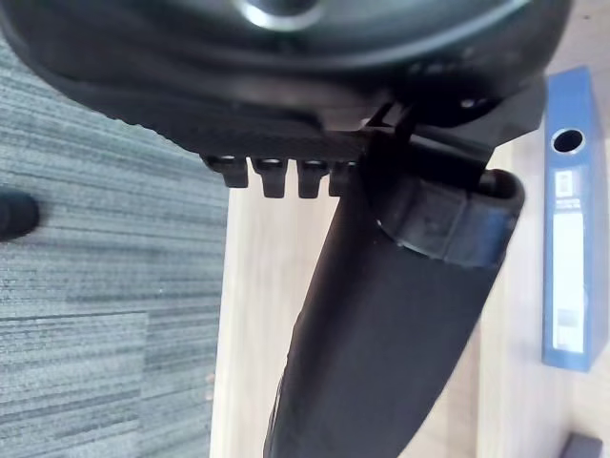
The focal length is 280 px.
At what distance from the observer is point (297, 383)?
6.2cm

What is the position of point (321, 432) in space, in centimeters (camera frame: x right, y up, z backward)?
(0.1, -4.1, -6.2)

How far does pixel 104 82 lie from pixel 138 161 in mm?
497

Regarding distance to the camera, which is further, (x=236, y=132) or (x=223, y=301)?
(x=223, y=301)

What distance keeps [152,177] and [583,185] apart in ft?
1.854

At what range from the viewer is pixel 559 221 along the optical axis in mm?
281

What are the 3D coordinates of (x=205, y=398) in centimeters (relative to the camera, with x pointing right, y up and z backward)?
(-20.2, -28.3, -52.2)

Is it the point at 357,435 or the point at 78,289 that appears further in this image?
the point at 78,289

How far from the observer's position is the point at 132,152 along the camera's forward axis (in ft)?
1.490

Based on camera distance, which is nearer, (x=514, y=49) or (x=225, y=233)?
(x=514, y=49)

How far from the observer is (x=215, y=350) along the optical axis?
53.4 cm

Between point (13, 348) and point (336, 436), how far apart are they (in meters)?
0.500

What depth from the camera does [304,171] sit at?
0.396 ft

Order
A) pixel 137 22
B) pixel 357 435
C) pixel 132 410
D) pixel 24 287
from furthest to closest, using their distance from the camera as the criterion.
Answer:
pixel 132 410
pixel 24 287
pixel 357 435
pixel 137 22

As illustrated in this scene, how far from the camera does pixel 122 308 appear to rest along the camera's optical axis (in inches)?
17.33

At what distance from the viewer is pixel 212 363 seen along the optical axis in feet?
1.738

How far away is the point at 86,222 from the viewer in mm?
414

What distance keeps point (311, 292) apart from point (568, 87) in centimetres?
37.8

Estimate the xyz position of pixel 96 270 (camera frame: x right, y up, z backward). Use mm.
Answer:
(-322, -40, -420)

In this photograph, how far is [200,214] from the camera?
0.521 meters

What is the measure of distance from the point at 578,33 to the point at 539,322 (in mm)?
266

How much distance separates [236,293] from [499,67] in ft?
1.686

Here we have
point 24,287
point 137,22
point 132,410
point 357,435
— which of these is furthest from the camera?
point 132,410
